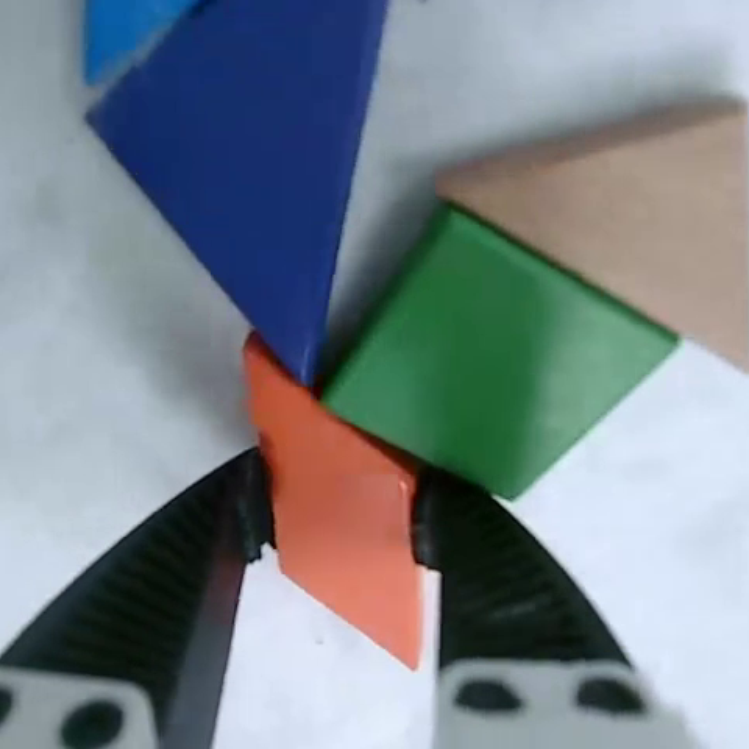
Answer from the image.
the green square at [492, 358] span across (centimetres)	4
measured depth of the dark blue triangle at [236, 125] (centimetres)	9
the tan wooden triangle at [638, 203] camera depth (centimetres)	8
